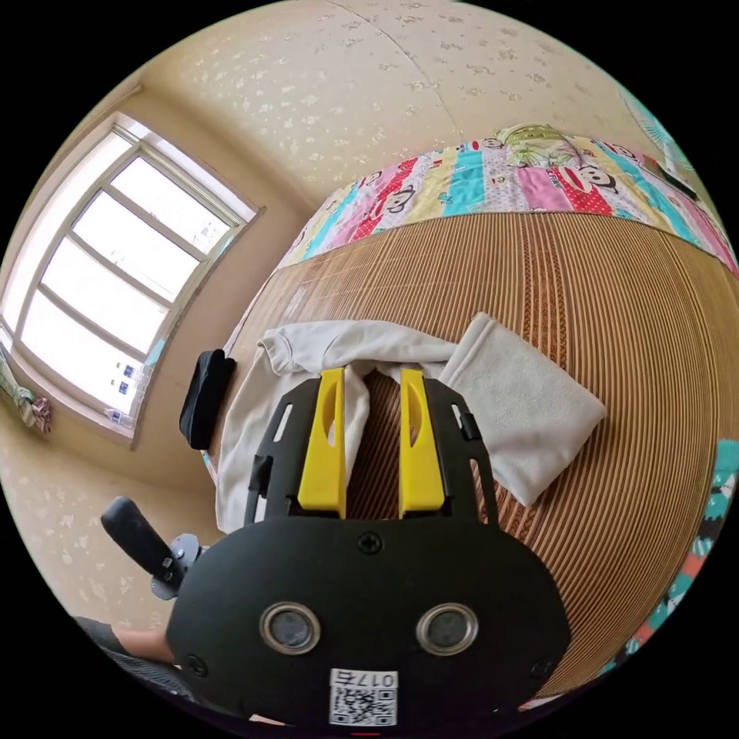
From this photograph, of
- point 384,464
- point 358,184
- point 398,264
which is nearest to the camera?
point 384,464

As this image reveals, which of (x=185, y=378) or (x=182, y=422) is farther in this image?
(x=185, y=378)

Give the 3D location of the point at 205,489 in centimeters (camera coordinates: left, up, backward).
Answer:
(140.0, -97.3, -138.9)

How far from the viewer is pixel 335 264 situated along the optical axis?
0.69 m

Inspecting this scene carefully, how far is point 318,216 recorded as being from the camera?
3.816 ft

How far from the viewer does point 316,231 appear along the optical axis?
1037mm

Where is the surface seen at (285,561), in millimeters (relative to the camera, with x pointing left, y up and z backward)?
(20, -45, -39)

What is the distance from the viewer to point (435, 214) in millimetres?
506

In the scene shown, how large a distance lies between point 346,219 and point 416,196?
0.39 metres

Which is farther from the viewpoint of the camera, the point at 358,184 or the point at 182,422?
the point at 358,184

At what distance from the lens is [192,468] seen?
130.7 centimetres

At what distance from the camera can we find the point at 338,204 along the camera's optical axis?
3.526 ft

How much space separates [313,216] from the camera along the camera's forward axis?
1.22 meters

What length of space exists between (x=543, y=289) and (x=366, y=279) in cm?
41.8

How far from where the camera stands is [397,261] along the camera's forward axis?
0.50m

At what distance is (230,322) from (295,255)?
2.549ft

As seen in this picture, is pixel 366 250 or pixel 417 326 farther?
pixel 366 250

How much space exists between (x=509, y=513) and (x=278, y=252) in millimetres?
2004

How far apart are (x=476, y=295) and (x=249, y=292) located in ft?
5.39

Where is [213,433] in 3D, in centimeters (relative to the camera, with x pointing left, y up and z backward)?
(61.7, -22.9, -71.3)

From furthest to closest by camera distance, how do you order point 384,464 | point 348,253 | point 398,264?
point 348,253, point 398,264, point 384,464

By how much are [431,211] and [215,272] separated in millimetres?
1516

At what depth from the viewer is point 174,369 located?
115.6 cm
